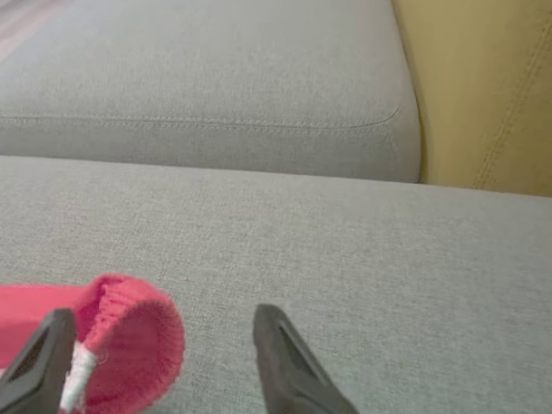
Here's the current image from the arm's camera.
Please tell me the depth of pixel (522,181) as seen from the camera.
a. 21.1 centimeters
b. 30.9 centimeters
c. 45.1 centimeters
c. 45.1 centimeters
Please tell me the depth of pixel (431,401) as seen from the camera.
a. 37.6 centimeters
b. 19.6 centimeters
b. 19.6 centimeters
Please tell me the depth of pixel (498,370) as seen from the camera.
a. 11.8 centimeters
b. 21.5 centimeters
b. 21.5 centimeters
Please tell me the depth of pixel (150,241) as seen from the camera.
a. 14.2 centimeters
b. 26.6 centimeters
b. 26.6 centimeters
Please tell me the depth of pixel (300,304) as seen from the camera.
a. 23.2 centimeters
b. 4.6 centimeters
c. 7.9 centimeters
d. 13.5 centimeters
a. 23.2 centimeters
